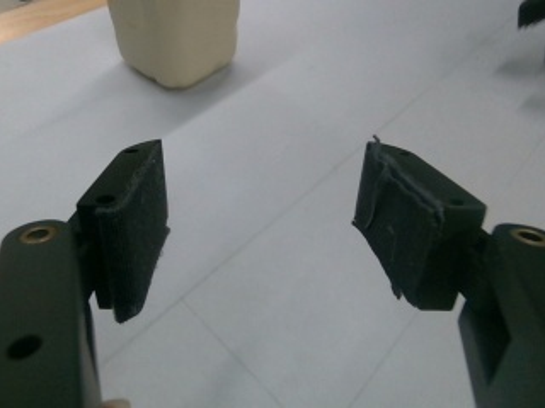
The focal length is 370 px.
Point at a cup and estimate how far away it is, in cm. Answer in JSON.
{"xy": [176, 38], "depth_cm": 25.8}
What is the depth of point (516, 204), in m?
0.244
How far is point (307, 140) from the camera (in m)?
0.272
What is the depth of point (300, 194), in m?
0.240
